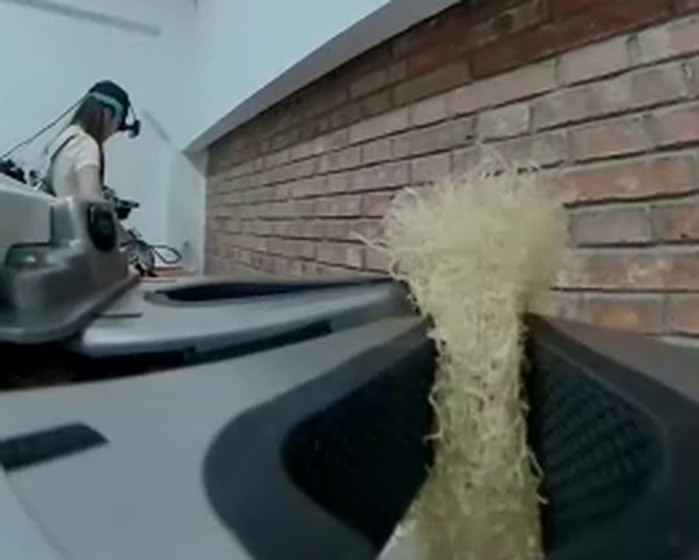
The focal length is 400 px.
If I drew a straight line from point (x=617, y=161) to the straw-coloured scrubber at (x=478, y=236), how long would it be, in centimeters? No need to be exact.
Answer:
48
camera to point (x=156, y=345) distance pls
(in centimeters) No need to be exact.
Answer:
11
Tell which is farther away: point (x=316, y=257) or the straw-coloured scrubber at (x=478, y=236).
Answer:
point (x=316, y=257)
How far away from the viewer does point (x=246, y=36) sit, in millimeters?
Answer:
1289
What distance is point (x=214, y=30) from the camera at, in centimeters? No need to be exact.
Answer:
174
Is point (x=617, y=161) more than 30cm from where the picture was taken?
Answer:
Yes.
